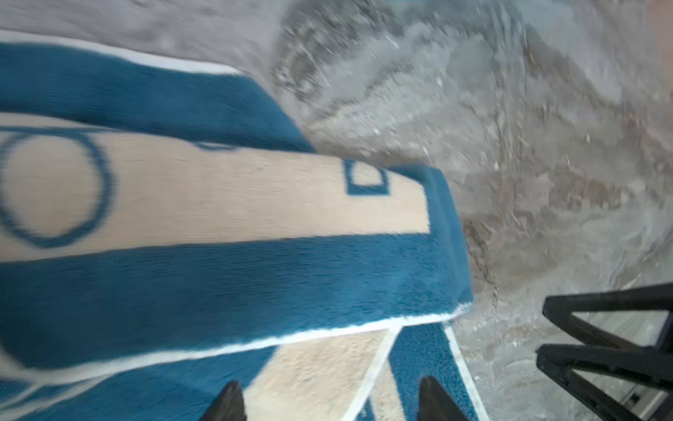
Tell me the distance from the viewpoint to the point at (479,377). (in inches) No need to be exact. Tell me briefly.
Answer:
Around 10 inches.
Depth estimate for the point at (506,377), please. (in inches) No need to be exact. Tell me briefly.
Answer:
The depth is 10 inches.
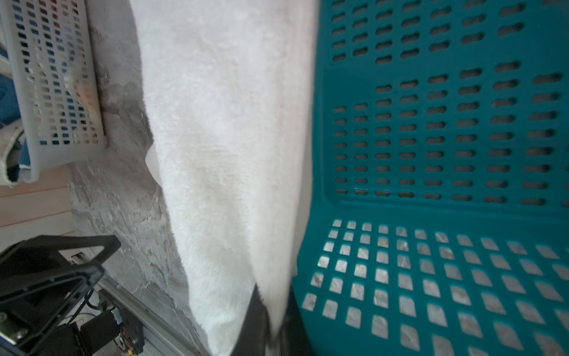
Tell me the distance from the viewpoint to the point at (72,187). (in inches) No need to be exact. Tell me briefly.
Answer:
Around 21 inches.
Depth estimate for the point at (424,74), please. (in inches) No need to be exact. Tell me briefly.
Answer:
The depth is 5 inches.
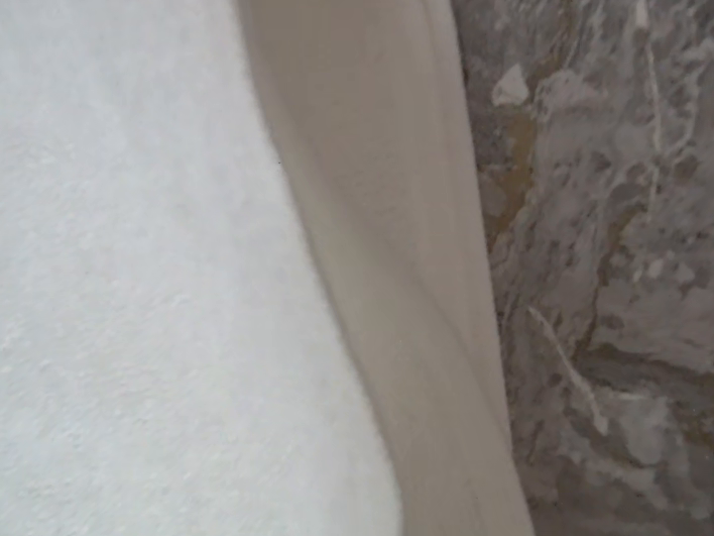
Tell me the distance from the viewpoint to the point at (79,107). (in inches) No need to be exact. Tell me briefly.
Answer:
Around 5 inches.
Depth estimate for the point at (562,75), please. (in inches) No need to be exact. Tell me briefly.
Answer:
The depth is 4 inches.
